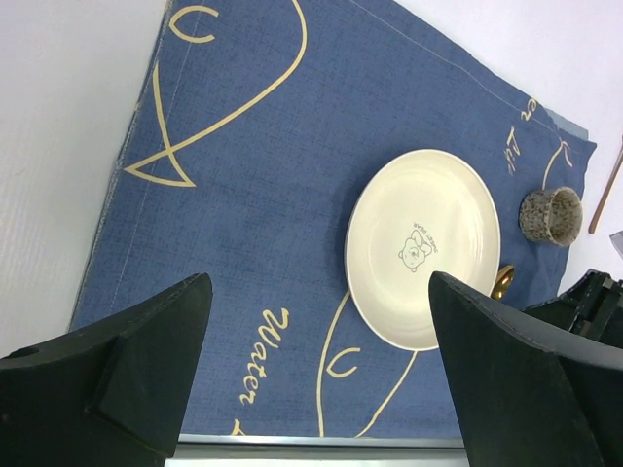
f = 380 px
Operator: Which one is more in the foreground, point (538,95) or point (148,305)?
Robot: Point (148,305).
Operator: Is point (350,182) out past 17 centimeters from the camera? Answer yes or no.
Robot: Yes.
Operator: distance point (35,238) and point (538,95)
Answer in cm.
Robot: Approximately 54.6 centimeters.
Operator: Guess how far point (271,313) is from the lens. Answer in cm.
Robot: Approximately 33.2 centimeters.
